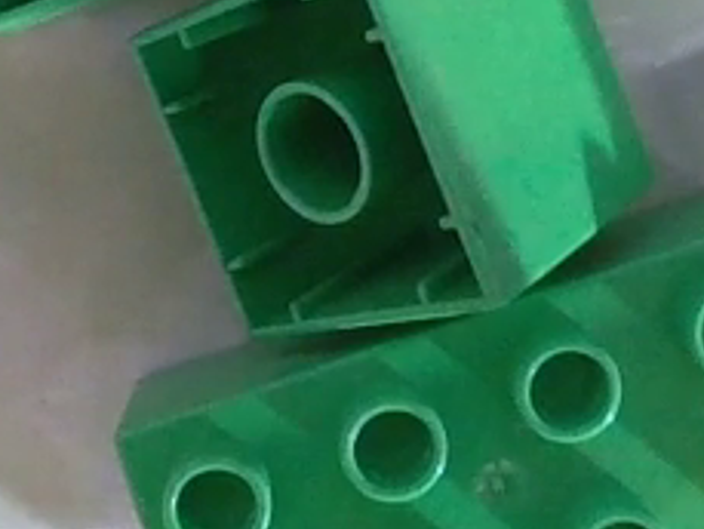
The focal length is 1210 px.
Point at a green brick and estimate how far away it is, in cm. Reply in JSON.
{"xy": [404, 124], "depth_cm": 10.6}
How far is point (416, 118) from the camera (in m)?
0.10
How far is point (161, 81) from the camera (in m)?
0.12
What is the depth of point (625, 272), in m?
0.11
